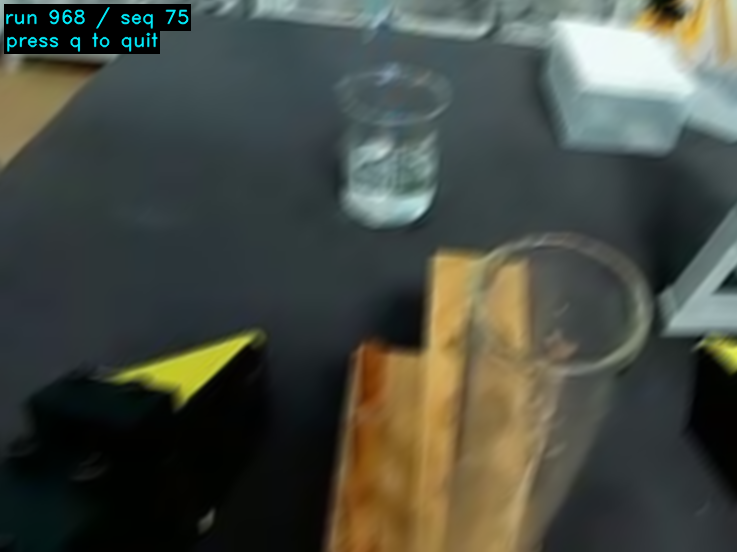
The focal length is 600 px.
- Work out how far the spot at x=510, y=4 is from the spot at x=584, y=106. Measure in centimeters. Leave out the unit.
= 181.8
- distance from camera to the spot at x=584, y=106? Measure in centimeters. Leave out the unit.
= 43.5
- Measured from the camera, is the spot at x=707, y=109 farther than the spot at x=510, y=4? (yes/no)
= no
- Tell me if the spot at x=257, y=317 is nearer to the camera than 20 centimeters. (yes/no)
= no
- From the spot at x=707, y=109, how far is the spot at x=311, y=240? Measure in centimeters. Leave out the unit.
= 34.7
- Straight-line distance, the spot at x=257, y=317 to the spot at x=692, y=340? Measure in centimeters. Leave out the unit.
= 25.0
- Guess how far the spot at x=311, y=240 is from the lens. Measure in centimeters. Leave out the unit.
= 37.6
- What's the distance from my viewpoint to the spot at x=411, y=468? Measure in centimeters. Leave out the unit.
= 23.4
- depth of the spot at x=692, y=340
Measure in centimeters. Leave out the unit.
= 31.8
